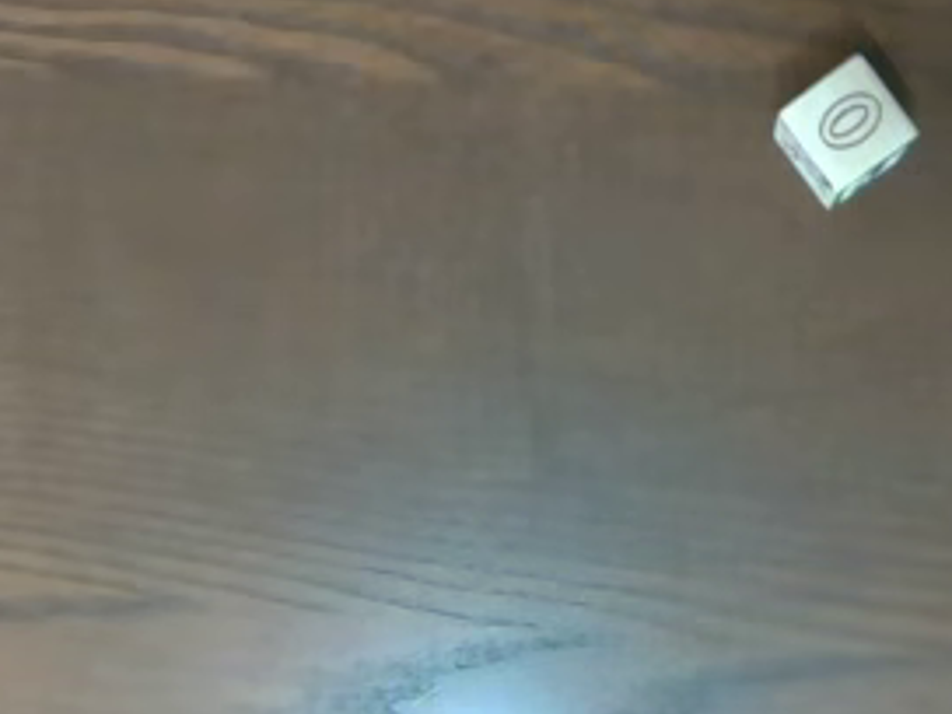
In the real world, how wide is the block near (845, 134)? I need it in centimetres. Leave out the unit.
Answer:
3.3
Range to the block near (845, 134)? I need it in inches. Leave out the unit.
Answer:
13.2
